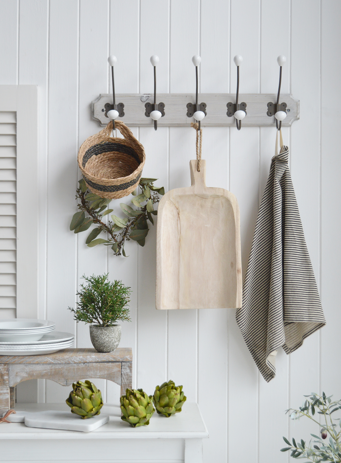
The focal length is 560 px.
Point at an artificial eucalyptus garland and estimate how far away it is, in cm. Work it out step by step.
Pixel: (118, 223)
Edge pixels: (70, 226), (164, 193)
Span in the image = √((164 - 70)² + (226 - 193)²) = 100 px
Actual span ≈ 25.1 cm
Distance = focal length × actual span / span in the image = 560 × 25.1 / 100 = 140.6 cm
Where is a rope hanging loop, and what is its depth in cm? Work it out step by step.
Pixel: (198, 143)
Edge pixels: (196, 122), (199, 171)
Span in the image = √((199 - 196)² + (171 - 122)²) = 49 px
Actual span ≈ 12.2 cm
Distance = focal length × actual span / span in the image = 560 × 12.2 / 49 = 139.4 cm
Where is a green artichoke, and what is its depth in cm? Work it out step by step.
Pixel: (85, 399)
Edge pixels: (77, 381), (93, 416)
Span in the image = √((93 - 77)² + (416 - 381)²) = 38 px
Actual span ≈ 8.3 cm
Distance = focal length × actual span / span in the image = 560 × 8.3 / 38 = 122.3 cm
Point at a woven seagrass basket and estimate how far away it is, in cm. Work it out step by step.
Pixel: (111, 162)
Edge pixels: (108, 197), (116, 120)
Span in the image = √((116 - 108)² + (197 - 120)²) = 77 px
Actual span ≈ 18.8 cm
Distance = focal length × actual span / span in the image = 560 × 18.8 / 77 = 136.7 cm
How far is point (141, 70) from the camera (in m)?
1.448
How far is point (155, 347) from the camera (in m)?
1.424
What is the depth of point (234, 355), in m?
1.427
